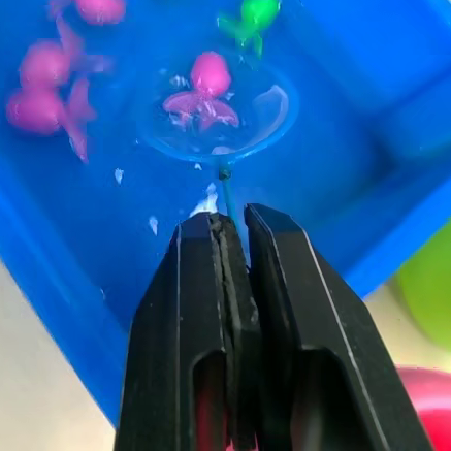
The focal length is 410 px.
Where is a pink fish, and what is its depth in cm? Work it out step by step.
Location: (210, 74)
Opposite edges: (192, 68), (204, 130)
Size in the image = √((204 − 192)² + (130 − 68)²) = 63 px
Physical size ≈ 3.1 cm
Distance = focal length × physical size ÷ size in the image = 410 × 3.1 ÷ 63 = 20.2 cm
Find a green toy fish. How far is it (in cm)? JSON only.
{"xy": [260, 7], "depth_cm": 20.4}
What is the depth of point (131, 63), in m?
0.193
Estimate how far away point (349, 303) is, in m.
0.063
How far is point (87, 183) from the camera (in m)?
0.176
